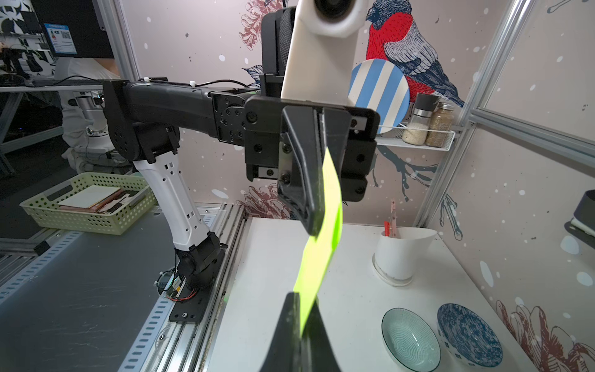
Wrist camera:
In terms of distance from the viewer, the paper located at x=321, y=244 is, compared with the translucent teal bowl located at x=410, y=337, closer.
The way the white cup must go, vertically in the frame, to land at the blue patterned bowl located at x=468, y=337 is down.
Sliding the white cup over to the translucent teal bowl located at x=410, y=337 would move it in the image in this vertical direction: down.
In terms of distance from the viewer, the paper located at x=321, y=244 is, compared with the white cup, closer.
